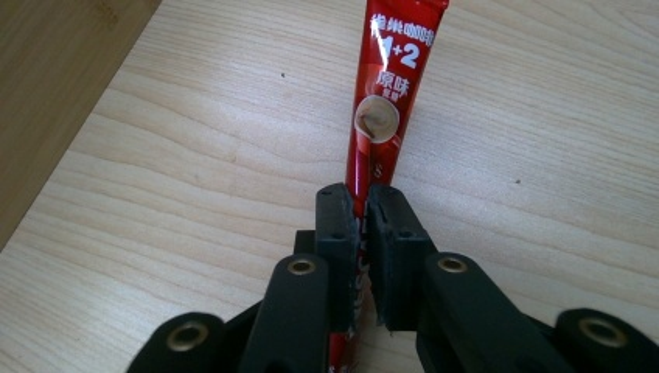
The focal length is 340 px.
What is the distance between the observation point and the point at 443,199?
0.131 m

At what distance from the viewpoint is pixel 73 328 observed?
126 millimetres

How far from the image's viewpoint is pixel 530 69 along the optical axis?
14.5 cm

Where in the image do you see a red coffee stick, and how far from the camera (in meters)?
[389,94], 0.089 meters

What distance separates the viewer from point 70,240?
5.37 inches

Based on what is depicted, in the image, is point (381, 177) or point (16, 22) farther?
point (16, 22)

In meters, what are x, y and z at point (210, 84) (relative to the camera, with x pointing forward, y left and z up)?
(0.155, 0.054, 0.047)

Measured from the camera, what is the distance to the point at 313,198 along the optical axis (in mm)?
135

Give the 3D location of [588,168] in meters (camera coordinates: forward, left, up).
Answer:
(0.131, -0.101, 0.007)

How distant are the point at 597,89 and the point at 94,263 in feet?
0.714

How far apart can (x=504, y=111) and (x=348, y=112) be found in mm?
65

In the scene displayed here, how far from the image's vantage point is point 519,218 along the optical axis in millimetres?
127

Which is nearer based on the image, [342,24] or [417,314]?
[417,314]

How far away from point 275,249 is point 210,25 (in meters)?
0.115

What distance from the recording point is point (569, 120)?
0.451 ft

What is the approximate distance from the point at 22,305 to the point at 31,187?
0.154 feet

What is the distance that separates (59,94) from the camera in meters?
0.139
